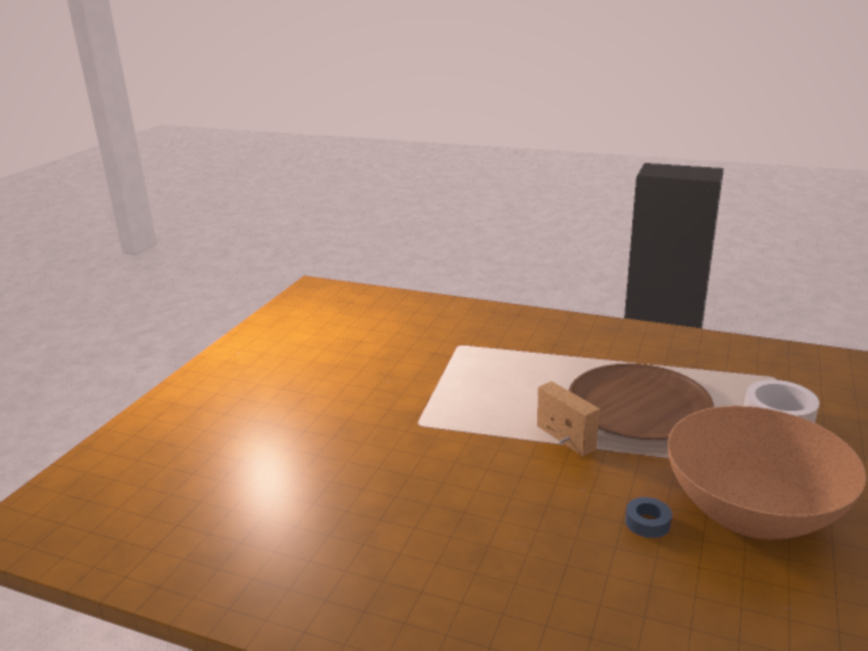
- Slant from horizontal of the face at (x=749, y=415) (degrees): 75
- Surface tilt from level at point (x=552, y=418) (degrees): 90
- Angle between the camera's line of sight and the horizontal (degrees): 27
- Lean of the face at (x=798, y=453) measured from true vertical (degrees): 35
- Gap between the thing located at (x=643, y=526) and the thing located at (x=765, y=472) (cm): 3
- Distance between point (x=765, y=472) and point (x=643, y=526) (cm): 23
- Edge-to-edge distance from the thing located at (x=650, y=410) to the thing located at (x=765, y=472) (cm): 5
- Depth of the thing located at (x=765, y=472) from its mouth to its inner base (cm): 7
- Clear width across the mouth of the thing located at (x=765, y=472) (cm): 23
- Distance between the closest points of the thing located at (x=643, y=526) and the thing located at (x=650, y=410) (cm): 14
